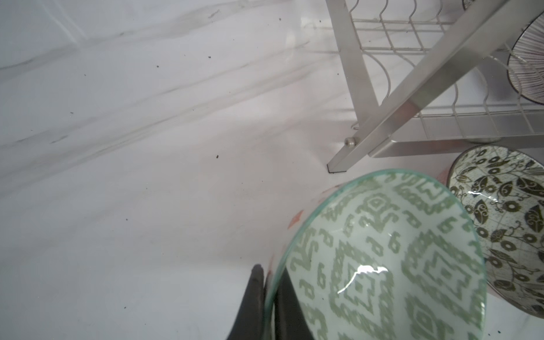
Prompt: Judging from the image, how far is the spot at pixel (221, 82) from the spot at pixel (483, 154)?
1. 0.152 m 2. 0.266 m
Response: 2. 0.266 m

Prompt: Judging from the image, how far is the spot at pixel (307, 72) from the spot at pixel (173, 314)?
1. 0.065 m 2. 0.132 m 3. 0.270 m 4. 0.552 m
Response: 3. 0.270 m

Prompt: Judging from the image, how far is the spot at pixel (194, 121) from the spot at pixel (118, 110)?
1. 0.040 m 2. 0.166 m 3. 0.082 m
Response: 3. 0.082 m

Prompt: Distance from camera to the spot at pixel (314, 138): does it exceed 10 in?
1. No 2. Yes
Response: 1. No

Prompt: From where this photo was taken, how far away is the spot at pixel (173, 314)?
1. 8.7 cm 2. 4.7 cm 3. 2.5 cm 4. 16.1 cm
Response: 4. 16.1 cm

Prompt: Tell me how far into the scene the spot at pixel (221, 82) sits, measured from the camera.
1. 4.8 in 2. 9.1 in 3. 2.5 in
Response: 2. 9.1 in

